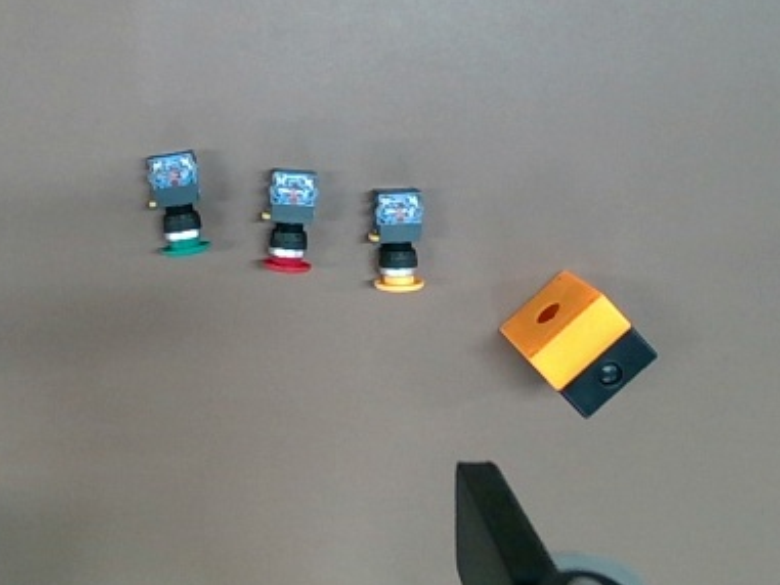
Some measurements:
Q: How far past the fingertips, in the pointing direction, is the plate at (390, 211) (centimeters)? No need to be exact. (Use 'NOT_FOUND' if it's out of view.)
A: NOT_FOUND
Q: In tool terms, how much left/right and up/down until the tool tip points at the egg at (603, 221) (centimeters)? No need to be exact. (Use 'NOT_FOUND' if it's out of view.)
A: NOT_FOUND
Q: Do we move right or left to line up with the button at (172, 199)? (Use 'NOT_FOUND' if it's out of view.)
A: left
